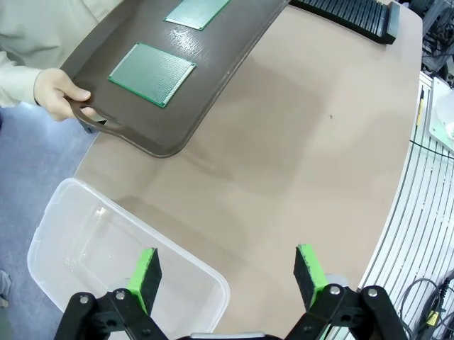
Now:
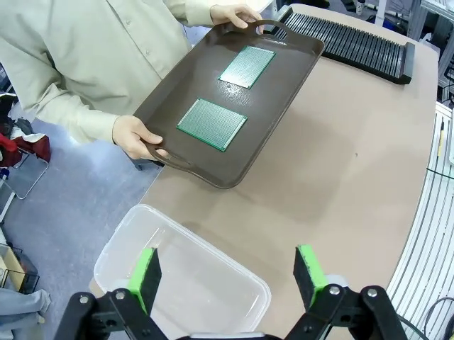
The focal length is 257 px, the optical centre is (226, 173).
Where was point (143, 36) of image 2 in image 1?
out of view
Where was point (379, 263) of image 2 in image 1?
[356, 246]
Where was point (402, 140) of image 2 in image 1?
[383, 105]
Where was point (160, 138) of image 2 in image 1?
[88, 93]
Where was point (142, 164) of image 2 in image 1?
[92, 127]
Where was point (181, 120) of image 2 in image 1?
[114, 70]
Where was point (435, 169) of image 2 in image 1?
[413, 139]
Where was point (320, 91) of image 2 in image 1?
[290, 43]
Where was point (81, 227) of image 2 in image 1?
[33, 198]
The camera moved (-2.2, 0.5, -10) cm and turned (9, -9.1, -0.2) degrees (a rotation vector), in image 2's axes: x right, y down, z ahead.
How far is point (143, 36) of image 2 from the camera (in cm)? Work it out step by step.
Match in image 1: out of view, so can't triangulate
Depth ≈ 50.6 cm
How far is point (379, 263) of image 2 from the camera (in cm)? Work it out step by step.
Match in image 1: (356, 246)
Lens distortion: too large to triangulate
Depth ≈ 44.0 cm
